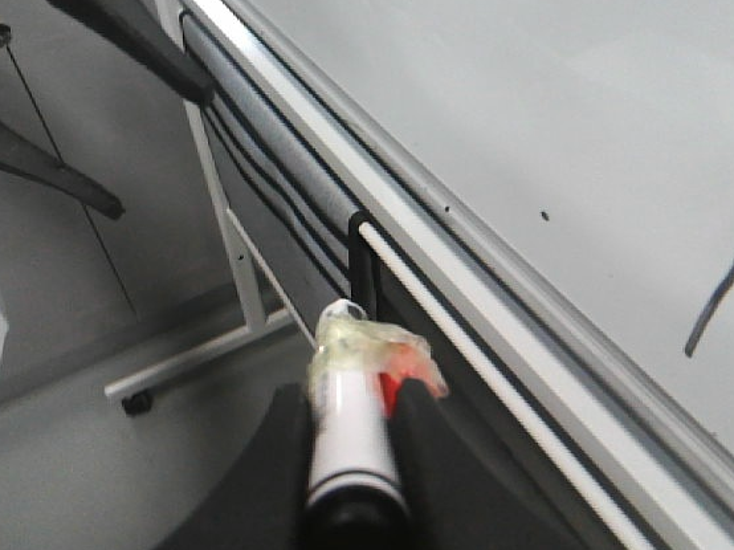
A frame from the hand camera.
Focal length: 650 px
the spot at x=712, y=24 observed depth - 17.4 centimetres
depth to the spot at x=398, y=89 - 33.8 centimetres
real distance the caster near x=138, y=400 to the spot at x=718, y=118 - 125.4 centimetres
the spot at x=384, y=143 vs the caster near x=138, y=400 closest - The spot at x=384, y=143
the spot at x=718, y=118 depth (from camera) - 18.4 centimetres
